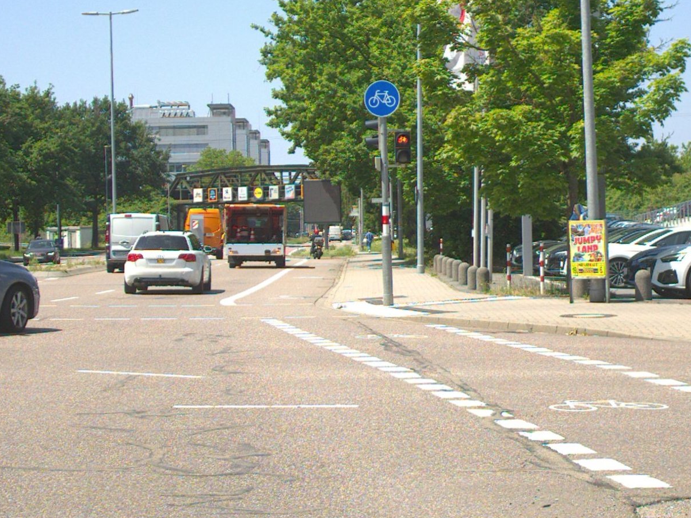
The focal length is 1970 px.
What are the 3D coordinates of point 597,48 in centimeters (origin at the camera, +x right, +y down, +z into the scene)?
(414, -343, 3229)

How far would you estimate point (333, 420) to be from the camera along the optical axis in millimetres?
14000

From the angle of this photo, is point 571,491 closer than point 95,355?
Yes

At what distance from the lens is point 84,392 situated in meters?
16.3

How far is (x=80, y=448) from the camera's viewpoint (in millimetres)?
12494

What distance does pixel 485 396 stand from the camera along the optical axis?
617 inches

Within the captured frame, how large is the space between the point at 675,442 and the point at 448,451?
1.51 metres

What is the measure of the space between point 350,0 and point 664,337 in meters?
43.2

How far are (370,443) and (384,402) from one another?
261cm

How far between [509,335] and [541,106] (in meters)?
8.76

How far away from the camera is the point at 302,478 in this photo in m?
11.1

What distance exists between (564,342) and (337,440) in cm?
1026

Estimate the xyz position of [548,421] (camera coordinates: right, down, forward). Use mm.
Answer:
(1435, 1143, 13946)

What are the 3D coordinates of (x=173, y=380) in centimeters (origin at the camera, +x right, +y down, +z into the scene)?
(-153, 107, 1756)

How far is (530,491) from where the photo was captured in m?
10.5

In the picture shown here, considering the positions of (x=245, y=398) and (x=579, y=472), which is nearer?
(x=579, y=472)

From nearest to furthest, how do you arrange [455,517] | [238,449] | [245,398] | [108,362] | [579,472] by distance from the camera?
[455,517], [579,472], [238,449], [245,398], [108,362]

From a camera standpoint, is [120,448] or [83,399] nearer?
[120,448]

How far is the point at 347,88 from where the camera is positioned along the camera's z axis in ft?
210

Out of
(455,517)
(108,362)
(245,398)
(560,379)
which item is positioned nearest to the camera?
(455,517)

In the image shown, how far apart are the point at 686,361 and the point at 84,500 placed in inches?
403

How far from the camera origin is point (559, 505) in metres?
10.1

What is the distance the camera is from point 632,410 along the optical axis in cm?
1464
